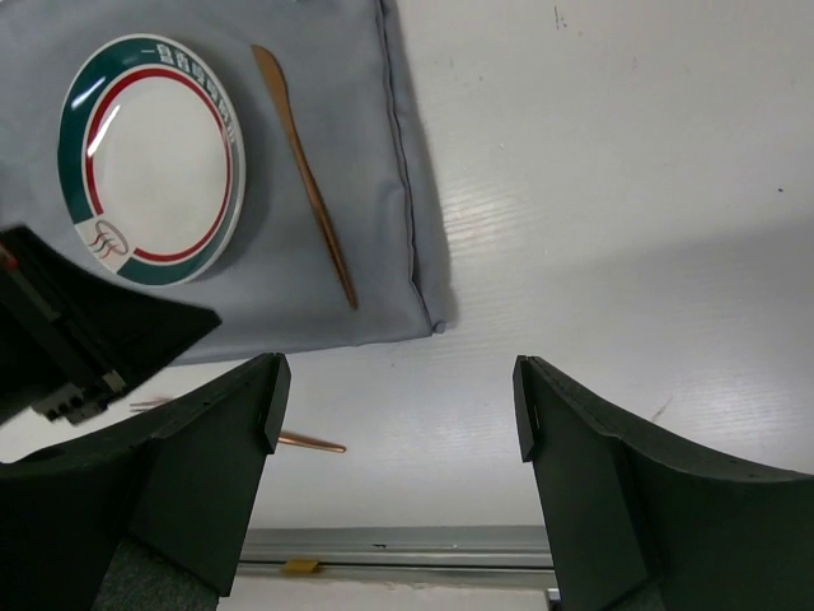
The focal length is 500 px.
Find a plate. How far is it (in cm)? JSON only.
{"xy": [150, 155], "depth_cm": 42.1}
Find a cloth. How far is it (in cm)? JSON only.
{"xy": [272, 287], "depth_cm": 40.2}
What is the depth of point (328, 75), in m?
0.355
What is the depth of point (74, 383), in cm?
22.8
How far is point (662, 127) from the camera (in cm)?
29.6
